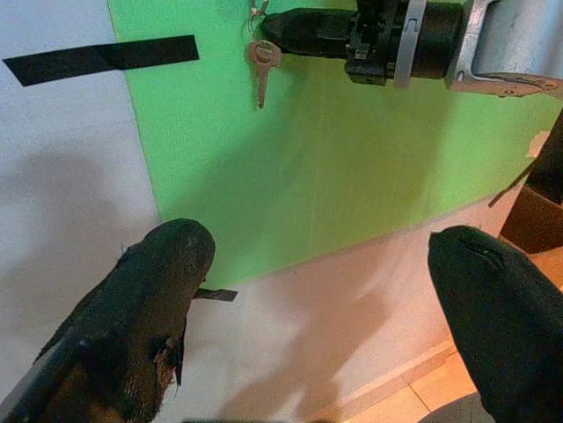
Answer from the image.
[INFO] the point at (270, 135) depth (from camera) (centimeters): 32.4
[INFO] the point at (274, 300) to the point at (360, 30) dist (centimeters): 33.6
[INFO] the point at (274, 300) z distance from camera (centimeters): 46.4
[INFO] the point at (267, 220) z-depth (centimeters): 38.0
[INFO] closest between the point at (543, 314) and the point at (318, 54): point at (543, 314)
